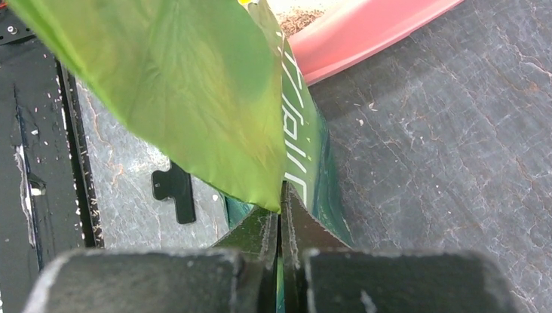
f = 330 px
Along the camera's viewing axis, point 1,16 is 47.4 cm out.
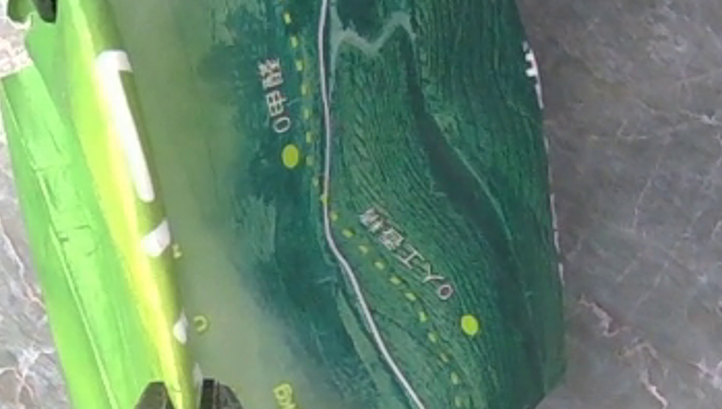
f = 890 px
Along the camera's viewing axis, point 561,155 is 30.7 cm out.
